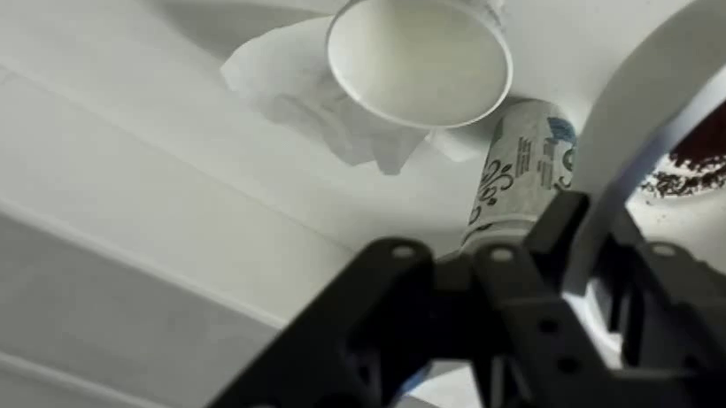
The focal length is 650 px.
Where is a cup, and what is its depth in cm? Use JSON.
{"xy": [418, 54], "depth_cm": 34.1}
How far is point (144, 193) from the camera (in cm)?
57.9
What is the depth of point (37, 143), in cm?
53.8
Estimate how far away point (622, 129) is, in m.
0.147
